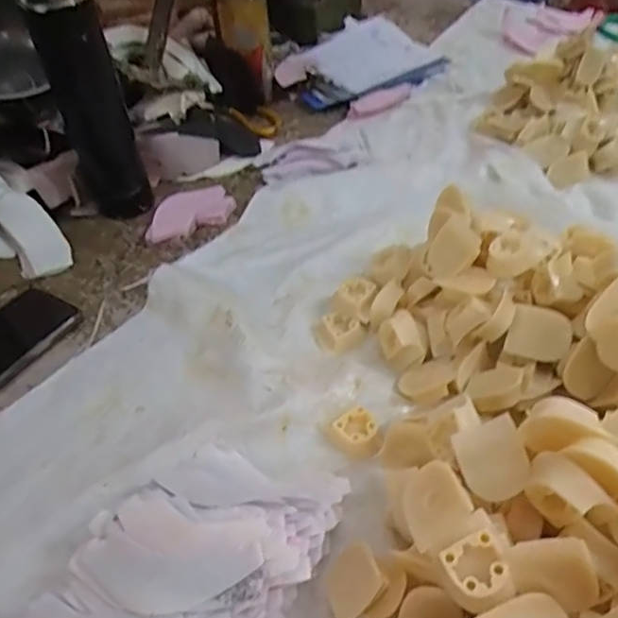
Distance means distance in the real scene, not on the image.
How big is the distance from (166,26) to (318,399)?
616 millimetres

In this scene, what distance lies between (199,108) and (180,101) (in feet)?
0.101

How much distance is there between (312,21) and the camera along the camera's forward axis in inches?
38.86

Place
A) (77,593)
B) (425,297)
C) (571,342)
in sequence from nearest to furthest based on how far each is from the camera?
1. (77,593)
2. (571,342)
3. (425,297)

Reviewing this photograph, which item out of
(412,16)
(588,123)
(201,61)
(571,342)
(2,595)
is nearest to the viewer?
(2,595)

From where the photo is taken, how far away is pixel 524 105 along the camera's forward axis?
2.564ft

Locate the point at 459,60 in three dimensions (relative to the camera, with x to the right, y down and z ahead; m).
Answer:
(0.243, -0.397, 0.911)

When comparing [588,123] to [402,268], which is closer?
[402,268]

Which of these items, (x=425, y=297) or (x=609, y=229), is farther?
(x=609, y=229)

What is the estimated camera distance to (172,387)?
1.552 ft

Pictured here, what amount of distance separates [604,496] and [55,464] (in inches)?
14.84

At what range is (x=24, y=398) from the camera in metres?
0.474

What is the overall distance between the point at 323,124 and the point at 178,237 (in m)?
0.307

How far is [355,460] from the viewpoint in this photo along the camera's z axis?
41.6cm

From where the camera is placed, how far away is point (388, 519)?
386mm

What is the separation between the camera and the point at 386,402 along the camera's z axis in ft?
1.492

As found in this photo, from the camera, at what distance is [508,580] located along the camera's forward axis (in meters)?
0.272

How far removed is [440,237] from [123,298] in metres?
0.315

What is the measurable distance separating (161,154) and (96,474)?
17.44 inches

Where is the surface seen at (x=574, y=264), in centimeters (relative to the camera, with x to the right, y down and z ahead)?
(21.3, -3.6, 44.4)

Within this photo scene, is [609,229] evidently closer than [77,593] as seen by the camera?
No

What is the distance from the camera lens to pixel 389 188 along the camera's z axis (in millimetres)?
652

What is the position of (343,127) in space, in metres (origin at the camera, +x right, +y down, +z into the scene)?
(0.049, -0.251, 0.786)
